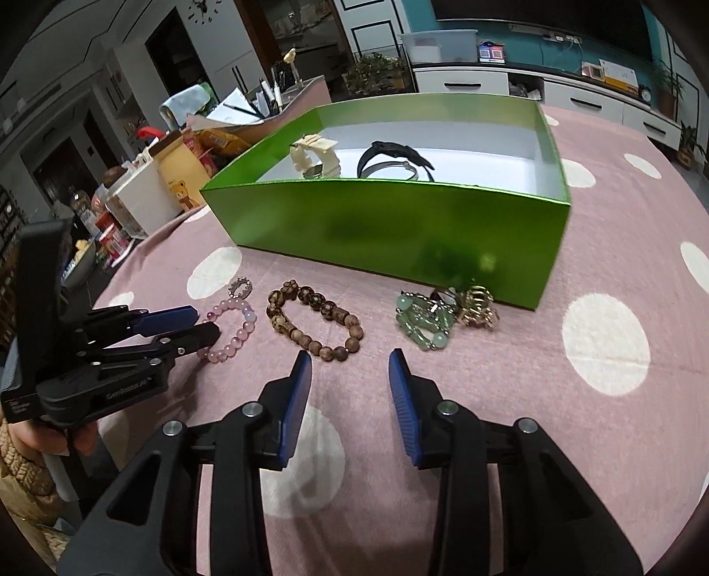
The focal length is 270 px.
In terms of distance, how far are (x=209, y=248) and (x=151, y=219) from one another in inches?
8.53

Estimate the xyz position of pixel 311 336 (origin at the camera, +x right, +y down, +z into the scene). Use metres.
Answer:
(-0.025, 0.030, 0.168)

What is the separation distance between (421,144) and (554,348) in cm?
26.7

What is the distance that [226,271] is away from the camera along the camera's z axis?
0.24 m

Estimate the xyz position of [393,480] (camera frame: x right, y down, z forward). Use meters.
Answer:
(0.020, 0.089, 0.102)

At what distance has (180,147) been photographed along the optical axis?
32.5cm

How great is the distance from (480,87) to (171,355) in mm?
1890

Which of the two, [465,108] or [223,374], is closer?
[223,374]

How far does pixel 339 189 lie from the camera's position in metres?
0.14

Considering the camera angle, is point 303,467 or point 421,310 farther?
point 421,310

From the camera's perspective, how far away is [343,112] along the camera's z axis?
0.971 ft

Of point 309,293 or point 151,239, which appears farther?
point 151,239

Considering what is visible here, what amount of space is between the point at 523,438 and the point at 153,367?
0.16 m

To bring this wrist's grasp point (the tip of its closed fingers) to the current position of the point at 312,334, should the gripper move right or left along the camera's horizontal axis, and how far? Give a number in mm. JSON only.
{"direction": "left", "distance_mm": 25}

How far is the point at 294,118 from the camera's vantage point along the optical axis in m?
0.43

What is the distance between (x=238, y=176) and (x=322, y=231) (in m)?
0.14

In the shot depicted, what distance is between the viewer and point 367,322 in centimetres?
16.4

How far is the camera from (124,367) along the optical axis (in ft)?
0.34

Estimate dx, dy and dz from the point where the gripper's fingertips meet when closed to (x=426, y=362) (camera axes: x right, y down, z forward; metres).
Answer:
(0.039, 0.003, 0.008)

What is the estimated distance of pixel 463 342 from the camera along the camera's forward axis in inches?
5.41

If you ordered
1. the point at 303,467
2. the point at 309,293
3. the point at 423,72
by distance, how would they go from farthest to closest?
the point at 423,72 > the point at 309,293 > the point at 303,467

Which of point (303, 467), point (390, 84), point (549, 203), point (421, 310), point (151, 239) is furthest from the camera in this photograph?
point (390, 84)

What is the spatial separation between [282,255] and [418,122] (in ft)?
0.70

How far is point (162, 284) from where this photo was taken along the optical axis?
271 millimetres

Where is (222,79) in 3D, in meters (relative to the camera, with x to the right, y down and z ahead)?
(-1.376, -2.228, 2.041)

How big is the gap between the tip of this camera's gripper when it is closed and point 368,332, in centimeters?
3.3

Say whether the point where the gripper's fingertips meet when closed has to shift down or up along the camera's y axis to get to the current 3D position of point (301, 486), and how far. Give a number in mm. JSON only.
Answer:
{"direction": "down", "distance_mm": 64}
